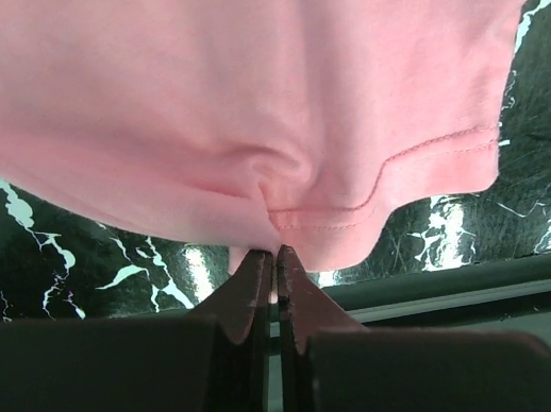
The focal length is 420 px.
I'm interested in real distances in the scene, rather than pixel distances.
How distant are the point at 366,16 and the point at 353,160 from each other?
4.5 centimetres

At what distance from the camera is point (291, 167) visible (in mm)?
144

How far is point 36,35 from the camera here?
119 millimetres

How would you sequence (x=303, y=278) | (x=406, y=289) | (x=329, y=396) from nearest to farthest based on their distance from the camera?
(x=329, y=396)
(x=303, y=278)
(x=406, y=289)

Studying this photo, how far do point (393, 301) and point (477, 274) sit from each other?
4.2 centimetres

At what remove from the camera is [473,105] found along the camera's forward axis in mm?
140

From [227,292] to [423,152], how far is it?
0.092 meters

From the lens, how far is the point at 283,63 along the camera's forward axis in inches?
5.04

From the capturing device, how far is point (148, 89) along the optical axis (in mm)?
130

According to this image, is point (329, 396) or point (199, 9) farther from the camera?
point (199, 9)

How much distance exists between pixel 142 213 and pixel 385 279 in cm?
11.4

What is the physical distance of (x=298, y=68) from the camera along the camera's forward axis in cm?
12.9

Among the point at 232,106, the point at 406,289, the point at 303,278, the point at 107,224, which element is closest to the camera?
the point at 303,278

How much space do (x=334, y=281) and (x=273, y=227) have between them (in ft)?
0.169

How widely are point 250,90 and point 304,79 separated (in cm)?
1.8

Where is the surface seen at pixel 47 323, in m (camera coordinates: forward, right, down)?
(0.035, -0.019, 0.010)

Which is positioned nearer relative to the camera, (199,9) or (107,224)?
(199,9)

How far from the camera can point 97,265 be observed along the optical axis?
17.1cm

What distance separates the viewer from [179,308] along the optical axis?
0.190m

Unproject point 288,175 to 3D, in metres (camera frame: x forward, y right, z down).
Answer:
(0.146, 0.005, -0.011)

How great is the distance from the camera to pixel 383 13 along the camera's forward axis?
0.122 m

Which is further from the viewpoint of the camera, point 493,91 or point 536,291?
point 536,291

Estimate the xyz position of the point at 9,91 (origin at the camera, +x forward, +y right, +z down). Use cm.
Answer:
(12.6, -8.1, -3.5)
